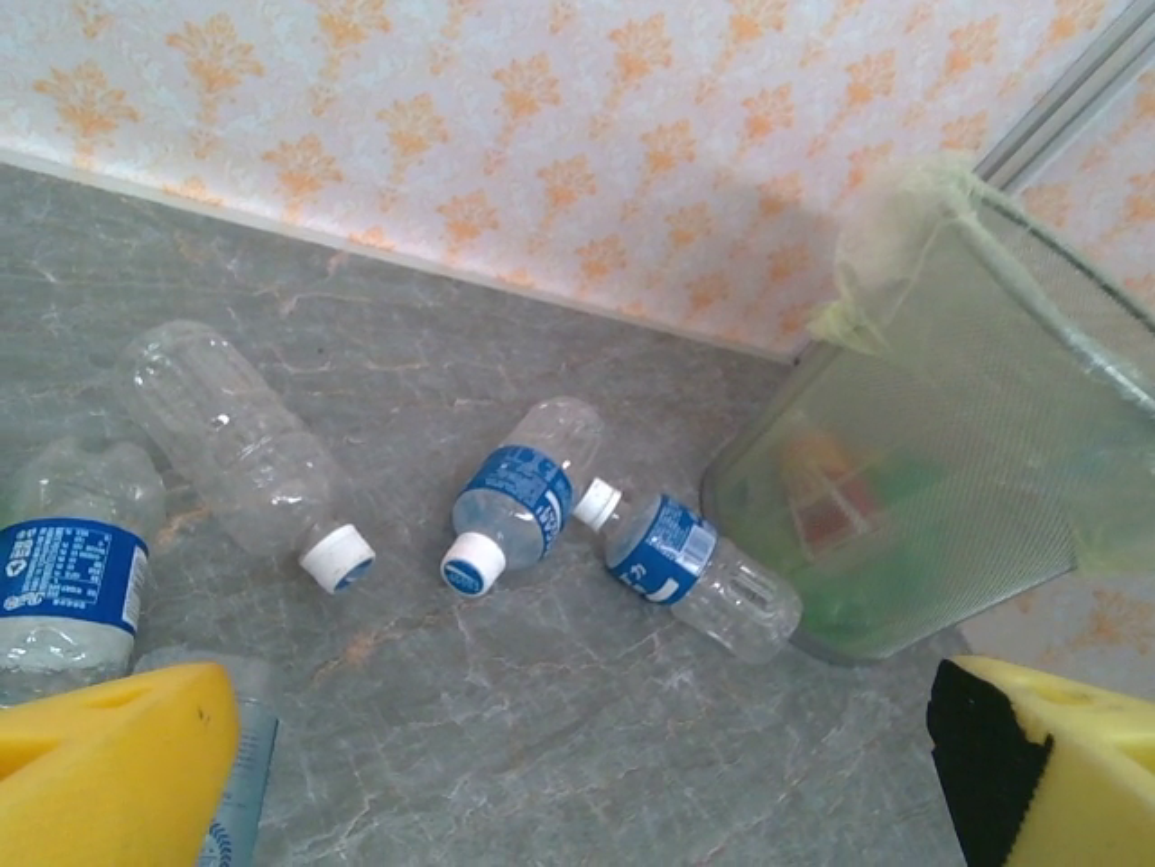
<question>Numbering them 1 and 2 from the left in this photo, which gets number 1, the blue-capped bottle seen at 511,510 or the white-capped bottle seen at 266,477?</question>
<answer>the white-capped bottle</answer>
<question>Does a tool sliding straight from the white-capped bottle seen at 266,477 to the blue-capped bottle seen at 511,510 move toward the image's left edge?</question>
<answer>no</answer>
